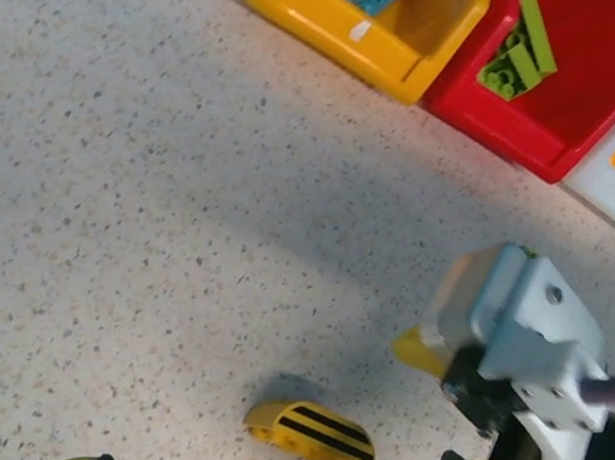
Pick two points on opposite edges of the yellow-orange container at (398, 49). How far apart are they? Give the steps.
Real span ≈ 11.9 cm
Edge pixels: (269, 19), (479, 19)
Span in the image = 479 − 269 = 210 px
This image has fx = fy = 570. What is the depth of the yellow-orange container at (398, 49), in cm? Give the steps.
Distance = focal length × real span ÷ span in the image = 570 × 11.9 ÷ 210 = 32.3 cm
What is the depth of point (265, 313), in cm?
30.4
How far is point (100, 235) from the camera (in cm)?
26.8
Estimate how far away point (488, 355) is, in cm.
16.4
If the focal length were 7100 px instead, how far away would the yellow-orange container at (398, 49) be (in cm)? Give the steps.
Distance = focal length × real span ÷ span in the image = 7100 × 11.9 ÷ 210 = 402.3 cm
